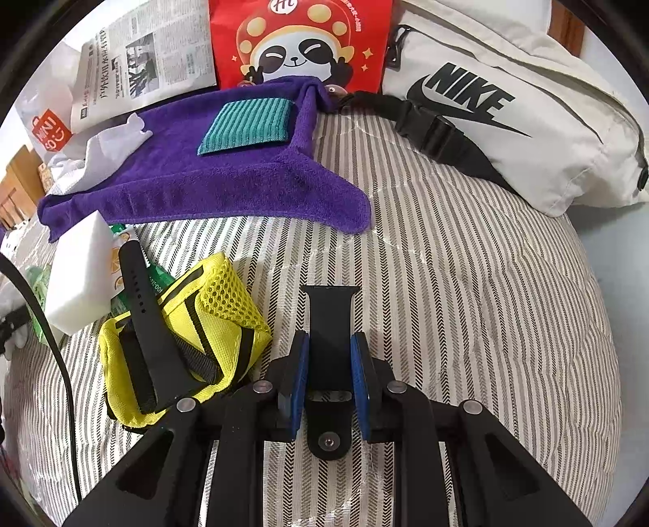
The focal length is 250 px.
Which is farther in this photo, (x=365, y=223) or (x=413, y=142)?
(x=413, y=142)

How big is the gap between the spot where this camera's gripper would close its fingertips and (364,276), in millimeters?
45

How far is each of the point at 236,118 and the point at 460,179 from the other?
0.240m

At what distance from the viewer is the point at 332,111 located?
259 millimetres

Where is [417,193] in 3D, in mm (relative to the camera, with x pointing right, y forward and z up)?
(73, 191, 68)

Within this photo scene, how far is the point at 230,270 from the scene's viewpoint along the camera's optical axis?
12.3cm

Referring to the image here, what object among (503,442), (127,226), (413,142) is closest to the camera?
(503,442)

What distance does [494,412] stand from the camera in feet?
0.341

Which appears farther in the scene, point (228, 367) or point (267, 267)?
point (267, 267)

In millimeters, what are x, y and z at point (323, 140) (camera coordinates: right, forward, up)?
(-6, 228, 138)

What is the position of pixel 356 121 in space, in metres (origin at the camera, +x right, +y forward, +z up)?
(0.032, 0.256, 0.184)

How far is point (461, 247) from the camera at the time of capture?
163 mm

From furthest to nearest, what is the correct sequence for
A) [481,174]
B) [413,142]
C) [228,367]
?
[413,142], [481,174], [228,367]

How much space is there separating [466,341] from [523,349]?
49 mm

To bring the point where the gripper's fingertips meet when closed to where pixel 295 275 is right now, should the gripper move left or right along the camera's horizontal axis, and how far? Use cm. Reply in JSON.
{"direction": "left", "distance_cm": 2.1}

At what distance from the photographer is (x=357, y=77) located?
242mm

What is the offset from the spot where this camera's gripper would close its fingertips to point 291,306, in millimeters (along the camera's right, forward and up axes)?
(-23, 8, 19)

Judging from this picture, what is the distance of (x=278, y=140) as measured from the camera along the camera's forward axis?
0.206m

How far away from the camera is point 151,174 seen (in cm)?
19.9

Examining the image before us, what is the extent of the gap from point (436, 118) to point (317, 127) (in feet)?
0.424

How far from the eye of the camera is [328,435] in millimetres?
100

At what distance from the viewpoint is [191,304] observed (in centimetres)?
12.1

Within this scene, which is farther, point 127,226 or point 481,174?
point 481,174

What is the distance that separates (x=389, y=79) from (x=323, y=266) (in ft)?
0.868

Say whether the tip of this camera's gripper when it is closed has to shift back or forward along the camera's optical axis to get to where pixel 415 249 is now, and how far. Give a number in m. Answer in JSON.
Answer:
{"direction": "forward", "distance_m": 0.031}

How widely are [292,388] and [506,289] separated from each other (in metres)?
0.158

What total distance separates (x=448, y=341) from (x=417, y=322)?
0.073 feet
